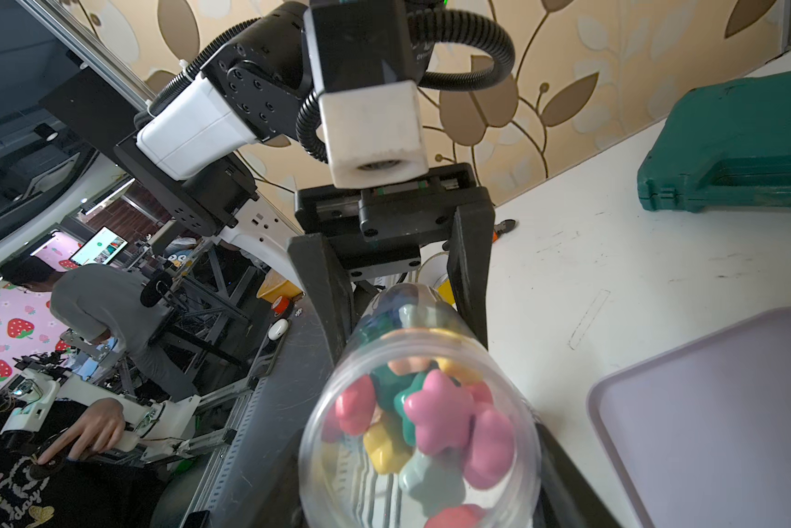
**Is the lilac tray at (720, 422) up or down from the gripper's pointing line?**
down

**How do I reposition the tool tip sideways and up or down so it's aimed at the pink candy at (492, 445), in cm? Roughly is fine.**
2 cm to the right; 2 cm up

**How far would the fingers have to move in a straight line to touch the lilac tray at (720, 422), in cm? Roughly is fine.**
33 cm

